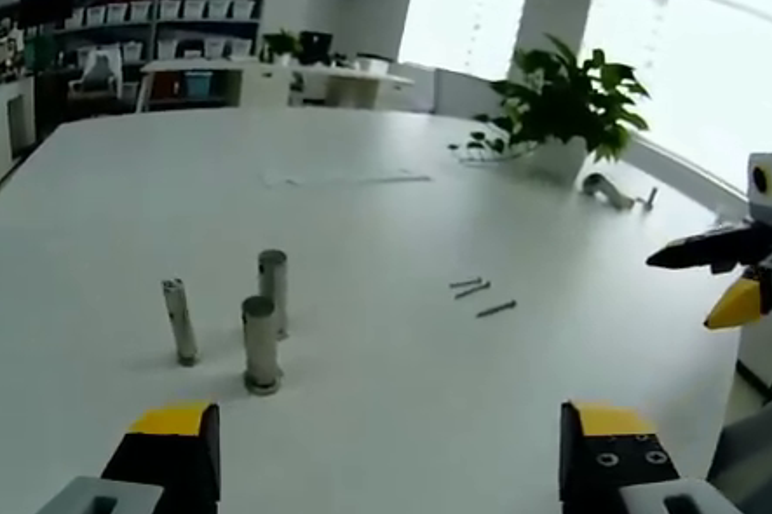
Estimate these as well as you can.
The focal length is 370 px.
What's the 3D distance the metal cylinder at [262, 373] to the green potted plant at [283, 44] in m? 3.387
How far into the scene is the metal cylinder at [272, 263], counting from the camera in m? 0.227
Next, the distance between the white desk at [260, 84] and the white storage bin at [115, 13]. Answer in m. 3.298
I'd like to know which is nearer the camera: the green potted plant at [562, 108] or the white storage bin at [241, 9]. green potted plant
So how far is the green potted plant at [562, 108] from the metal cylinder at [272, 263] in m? 0.811
